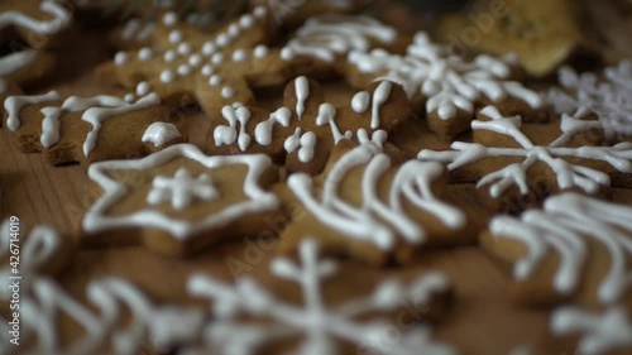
Q: Could you work out the distance between point (159, 246) and the white icing decoration at pixel (537, 154)?
1) 51.5 cm
2) 103.0 cm
3) 25.8 cm
4) 12.9 cm
A: 4
Q: Along the viewing direction, how far away is the white icing decoration at pixel (537, 154)?
1) 79.6 cm
2) 33.4 cm
3) 51.5 cm
4) 122.9 cm
A: 2
Q: Between the piped icing line at pixel (163, 220) and the gingerbread cookie at pixel (204, 62), which is at greater depth?
1) the piped icing line
2) the gingerbread cookie
A: 2
